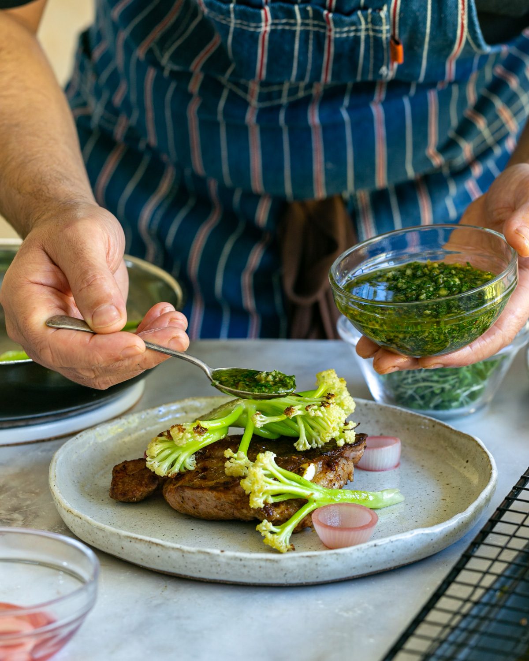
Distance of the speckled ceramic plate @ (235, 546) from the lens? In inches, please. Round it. 26 inches
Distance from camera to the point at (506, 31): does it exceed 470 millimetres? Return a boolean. True
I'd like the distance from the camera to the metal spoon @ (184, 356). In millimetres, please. 726 millimetres
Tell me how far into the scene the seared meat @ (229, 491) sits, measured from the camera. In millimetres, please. 675 millimetres
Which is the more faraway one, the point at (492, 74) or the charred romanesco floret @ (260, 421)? The point at (492, 74)
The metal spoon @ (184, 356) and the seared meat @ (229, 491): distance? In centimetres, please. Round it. 10 centimetres
